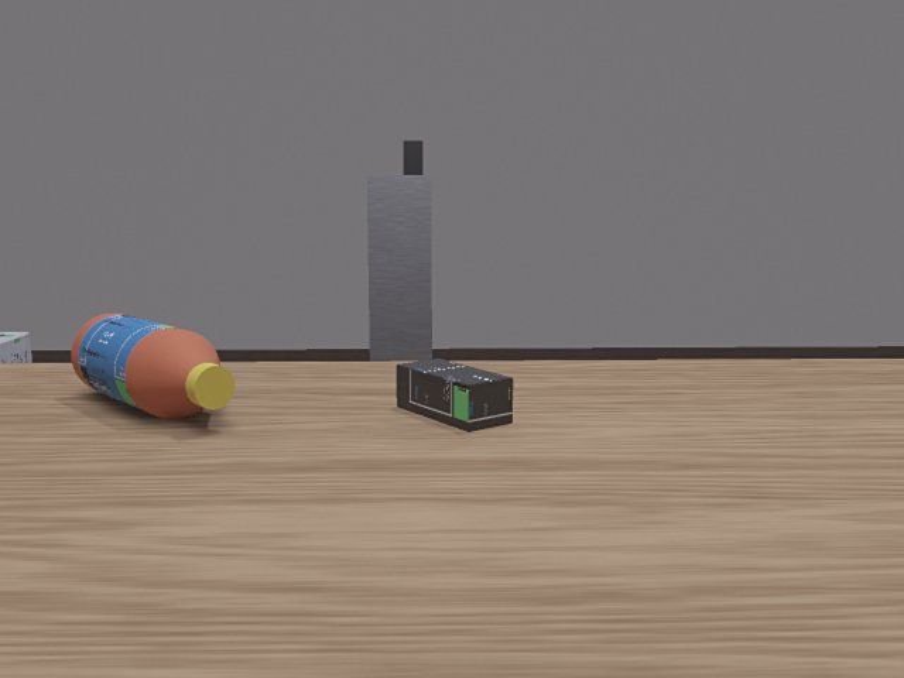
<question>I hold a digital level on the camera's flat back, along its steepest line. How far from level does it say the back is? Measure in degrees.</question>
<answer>about 80°</answer>
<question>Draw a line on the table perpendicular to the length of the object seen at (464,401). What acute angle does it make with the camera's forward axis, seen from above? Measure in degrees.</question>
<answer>about 53°</answer>
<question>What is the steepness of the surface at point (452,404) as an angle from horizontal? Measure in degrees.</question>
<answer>about 90°</answer>
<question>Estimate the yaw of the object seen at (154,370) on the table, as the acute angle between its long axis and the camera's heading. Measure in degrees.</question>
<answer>about 43°</answer>
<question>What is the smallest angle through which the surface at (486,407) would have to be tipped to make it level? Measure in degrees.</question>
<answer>about 90°</answer>
